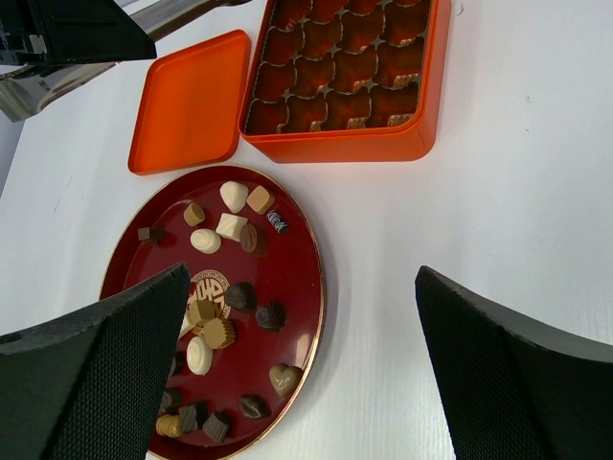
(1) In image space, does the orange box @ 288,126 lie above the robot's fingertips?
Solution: Yes
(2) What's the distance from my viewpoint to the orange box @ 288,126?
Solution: 37.2 centimeters
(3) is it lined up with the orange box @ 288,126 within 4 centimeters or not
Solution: No
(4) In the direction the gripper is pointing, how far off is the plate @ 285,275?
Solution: 11.9 centimeters
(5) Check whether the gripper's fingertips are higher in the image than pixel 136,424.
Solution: Yes
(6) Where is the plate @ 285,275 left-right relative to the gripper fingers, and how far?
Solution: Left by 1.9 centimeters
